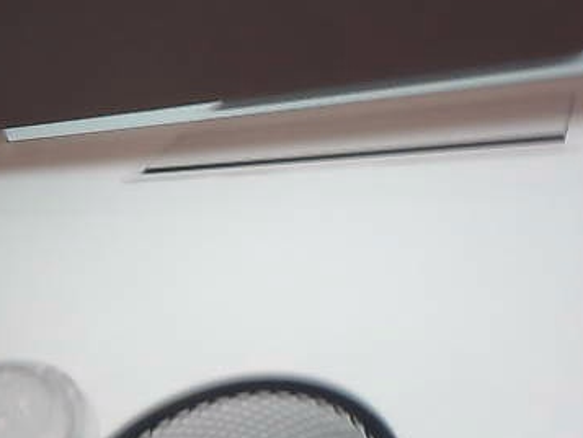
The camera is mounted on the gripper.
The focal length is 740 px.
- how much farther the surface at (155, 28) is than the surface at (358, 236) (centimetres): 28.7
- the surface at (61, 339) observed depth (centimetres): 46.1
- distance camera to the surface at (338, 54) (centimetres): 73.5
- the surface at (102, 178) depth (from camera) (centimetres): 73.2
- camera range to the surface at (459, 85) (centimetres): 72.1
